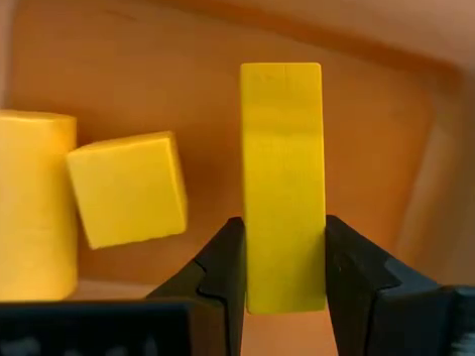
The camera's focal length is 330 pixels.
1. I need the width of the yellow bar located at (284, 195). Tell me briefly.
Close to 22 millimeters.
2. How long is the yellow bar located at (284, 195) physically? Tell me briefly.
Somewhere around 68 millimeters.
3. What is the depth value of the yellow bar located at (284, 195)? Tell me briefly.
90 millimeters, roughly.
